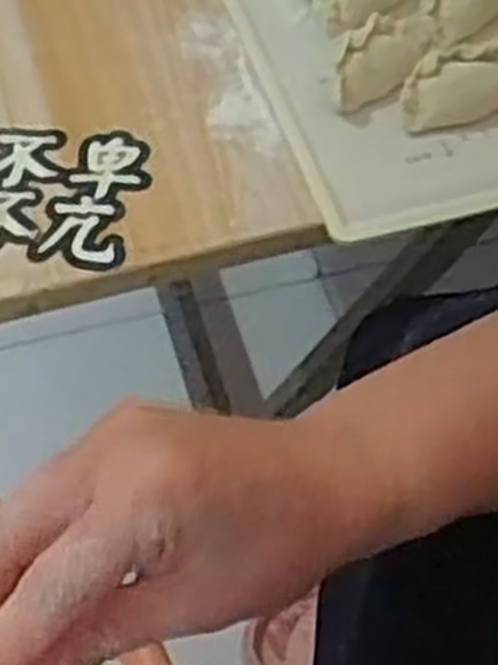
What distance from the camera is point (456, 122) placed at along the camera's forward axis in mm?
471

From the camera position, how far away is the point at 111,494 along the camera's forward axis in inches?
11.06

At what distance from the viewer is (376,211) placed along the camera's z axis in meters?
0.446

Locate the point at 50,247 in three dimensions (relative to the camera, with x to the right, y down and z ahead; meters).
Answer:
(-0.082, -0.034, 0.441)

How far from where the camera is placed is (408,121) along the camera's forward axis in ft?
1.536

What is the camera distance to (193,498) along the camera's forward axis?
0.286 meters

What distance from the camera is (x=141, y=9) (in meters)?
0.525

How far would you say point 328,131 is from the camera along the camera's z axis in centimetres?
47.1

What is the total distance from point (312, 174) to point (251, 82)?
0.061m

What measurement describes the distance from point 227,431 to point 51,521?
5.7cm

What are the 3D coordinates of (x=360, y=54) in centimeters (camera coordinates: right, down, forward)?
(4.8, -11.9, 47.3)

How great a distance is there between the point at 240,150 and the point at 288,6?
0.095m

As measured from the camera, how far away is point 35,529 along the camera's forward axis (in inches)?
11.62

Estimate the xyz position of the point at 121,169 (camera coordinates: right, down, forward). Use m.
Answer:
(-0.055, -0.070, 0.465)

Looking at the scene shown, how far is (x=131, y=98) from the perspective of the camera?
0.484m

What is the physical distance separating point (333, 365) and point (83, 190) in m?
0.393
